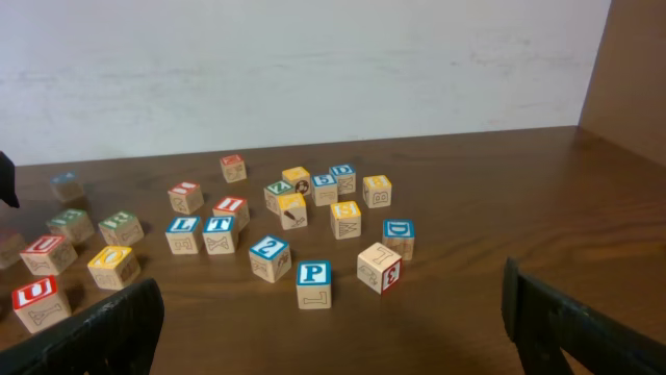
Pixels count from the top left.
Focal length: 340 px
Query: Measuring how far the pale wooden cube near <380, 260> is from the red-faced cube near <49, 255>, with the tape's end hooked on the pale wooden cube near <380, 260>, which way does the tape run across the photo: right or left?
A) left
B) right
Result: A
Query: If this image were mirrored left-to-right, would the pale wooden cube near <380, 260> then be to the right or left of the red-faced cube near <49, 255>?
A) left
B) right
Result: A
